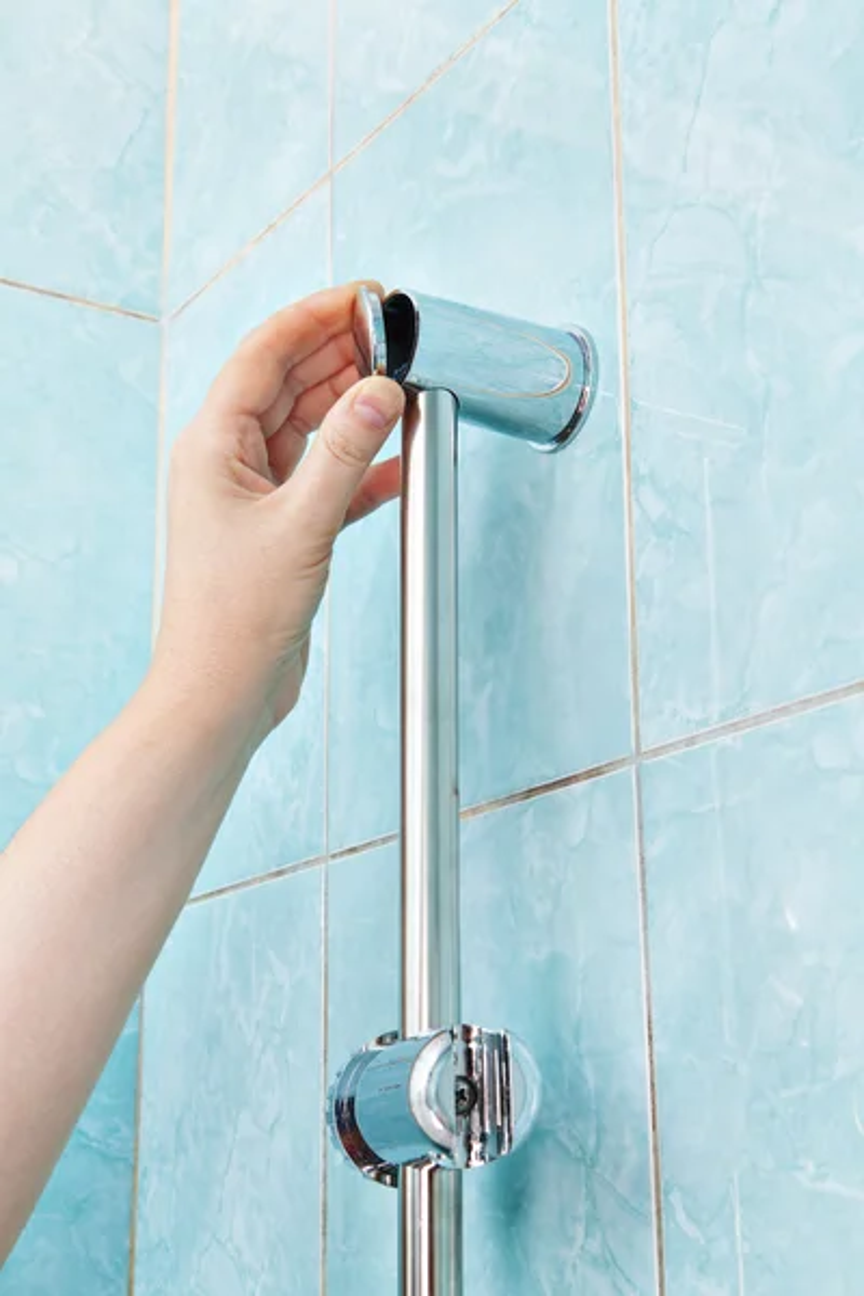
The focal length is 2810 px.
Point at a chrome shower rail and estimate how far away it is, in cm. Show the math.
Pixel: (433, 817)
Endpoints: (433, 396), (433, 1290)
Span in pixels = 1290 - 396 = 894 px
Actual span ≈ 28.6 cm
Distance from the camera = focal length × actual span / span in pixels = 2810 × 28.6 / 894 = 89.9 cm
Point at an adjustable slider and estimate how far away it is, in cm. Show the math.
Pixel: (435, 1100)
Endpoints: (329, 1124), (538, 1078)
Span in pixels = √((538 - 329)² + (1124 - 1078)²) = 214 px
Actual span ≈ 6.5 cm
Distance from the camera = focal length × actual span / span in pixels = 2810 × 6.5 / 214 = 85.4 cm
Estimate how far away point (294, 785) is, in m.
1.102
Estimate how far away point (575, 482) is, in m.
0.932
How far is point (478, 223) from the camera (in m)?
1.014
